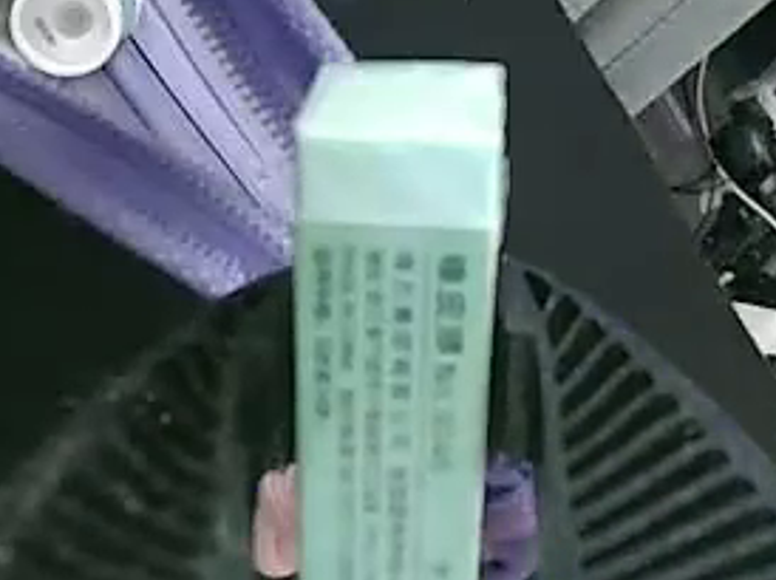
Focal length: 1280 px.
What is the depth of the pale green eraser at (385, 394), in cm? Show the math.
True size ≈ 1.8 cm
Opposite edges: (296, 393), (488, 397)
Apparent size = √((488 − 296)² + (397 − 393)²) = 192 px
Depth = focal length × true size ÷ apparent size = 1280 × 1.8 ÷ 192 = 12.0 cm
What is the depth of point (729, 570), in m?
0.09
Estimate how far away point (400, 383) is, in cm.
12.2
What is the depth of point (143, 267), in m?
0.32
